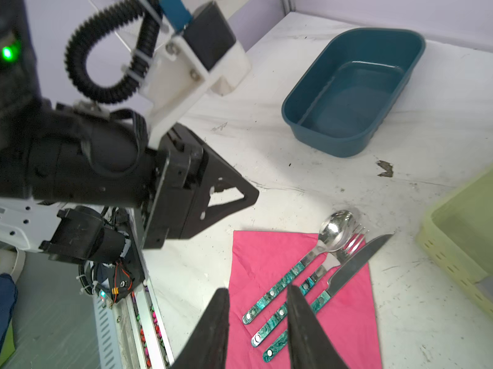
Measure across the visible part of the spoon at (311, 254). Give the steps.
Actual span ≈ 21.2 cm
Edges: (244, 323), (352, 214)
Apparent span = √((352 − 244)² + (323 − 214)²) = 153 px
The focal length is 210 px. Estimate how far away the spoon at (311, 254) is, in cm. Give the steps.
Depth = focal length × actual span ÷ apparent span = 210 × 21.2 ÷ 153 = 29.1 cm
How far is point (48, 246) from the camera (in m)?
0.317
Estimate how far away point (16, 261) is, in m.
0.548
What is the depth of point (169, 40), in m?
0.129
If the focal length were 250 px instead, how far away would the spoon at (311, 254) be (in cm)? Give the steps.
Depth = focal length × actual span ÷ apparent span = 250 × 21.2 ÷ 153 = 34.6 cm
